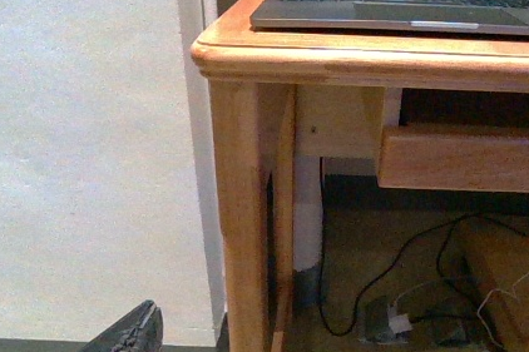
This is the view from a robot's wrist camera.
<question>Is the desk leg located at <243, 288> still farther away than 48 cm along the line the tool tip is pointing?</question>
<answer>no</answer>
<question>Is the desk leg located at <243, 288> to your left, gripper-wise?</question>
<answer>yes</answer>
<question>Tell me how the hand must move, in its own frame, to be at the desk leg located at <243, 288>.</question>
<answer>7.6 cm to the left, then 22.4 cm down, then 30.0 cm forward</answer>
